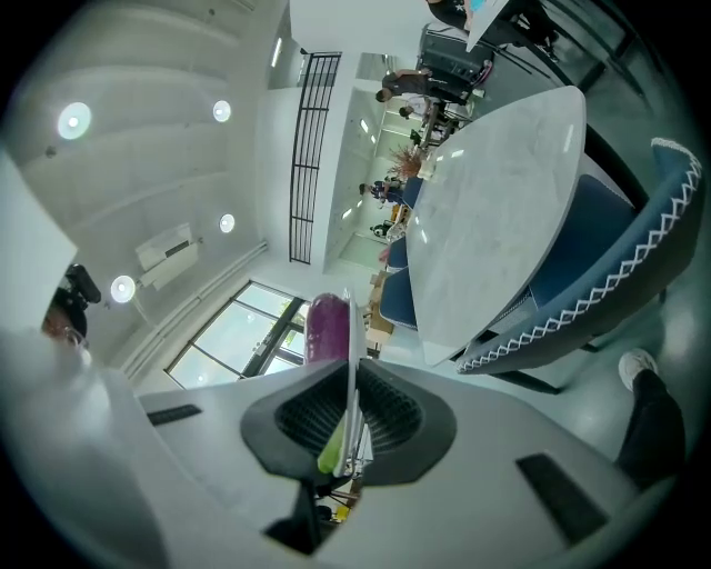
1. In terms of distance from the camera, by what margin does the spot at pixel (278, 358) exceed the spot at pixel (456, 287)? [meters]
About 3.21 m.
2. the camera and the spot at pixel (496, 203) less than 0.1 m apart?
No.
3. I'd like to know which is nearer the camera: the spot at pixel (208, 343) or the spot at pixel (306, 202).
The spot at pixel (208, 343).
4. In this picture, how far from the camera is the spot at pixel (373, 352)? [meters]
About 4.21 m.
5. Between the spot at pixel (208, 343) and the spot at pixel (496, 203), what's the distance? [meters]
About 5.21 m.
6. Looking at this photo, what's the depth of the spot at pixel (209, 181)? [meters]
About 3.32 m.
